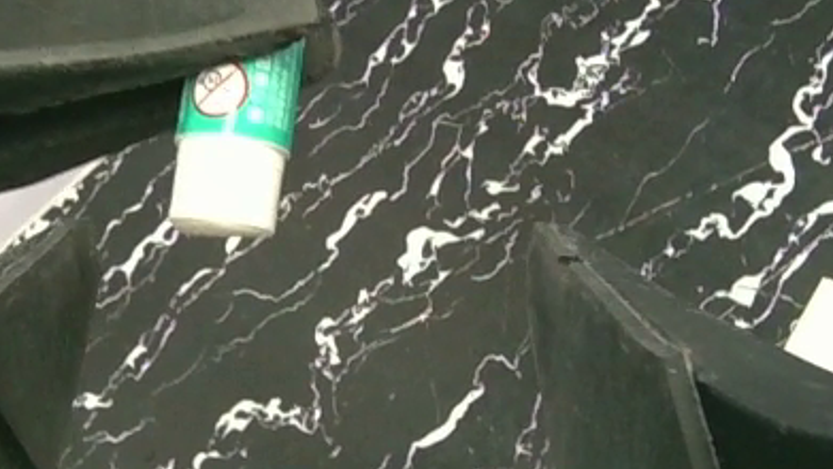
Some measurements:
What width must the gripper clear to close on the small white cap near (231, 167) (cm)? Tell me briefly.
The real-world width of the small white cap near (231, 167) is close to 1.7 centimeters.
